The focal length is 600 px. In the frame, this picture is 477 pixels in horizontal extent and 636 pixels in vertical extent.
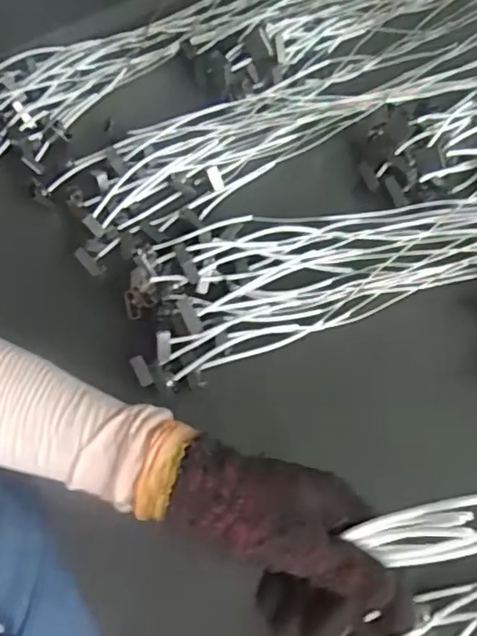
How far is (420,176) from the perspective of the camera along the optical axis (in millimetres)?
625

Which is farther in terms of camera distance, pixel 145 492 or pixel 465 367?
pixel 465 367

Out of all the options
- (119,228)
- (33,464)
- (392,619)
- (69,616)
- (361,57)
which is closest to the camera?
(392,619)

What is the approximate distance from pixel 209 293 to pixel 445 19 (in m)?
0.527

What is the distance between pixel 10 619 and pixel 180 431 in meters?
0.248

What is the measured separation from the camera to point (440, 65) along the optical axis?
725 mm

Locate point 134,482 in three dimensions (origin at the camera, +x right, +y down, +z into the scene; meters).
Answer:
(-0.062, 0.097, 0.363)

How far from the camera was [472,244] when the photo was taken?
59.2 centimetres

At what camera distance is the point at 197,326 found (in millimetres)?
541

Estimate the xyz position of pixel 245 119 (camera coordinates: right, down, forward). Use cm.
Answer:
(0.7, -22.0, 65.3)

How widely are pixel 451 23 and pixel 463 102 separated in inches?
7.08

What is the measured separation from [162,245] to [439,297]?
267mm

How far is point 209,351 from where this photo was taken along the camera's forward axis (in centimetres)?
52.5

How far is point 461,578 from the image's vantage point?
1.550ft

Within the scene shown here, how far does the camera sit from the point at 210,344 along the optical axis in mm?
535

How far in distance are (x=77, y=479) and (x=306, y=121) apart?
463 millimetres

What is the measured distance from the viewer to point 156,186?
617 mm

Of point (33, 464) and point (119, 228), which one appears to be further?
point (119, 228)

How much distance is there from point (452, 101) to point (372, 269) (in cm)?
26.1

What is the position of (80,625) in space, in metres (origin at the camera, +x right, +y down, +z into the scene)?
(-0.136, 0.262, 0.528)

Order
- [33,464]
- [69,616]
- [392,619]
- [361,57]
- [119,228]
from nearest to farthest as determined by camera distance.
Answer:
[392,619] → [33,464] → [69,616] → [119,228] → [361,57]

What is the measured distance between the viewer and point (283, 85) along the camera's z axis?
0.685 meters
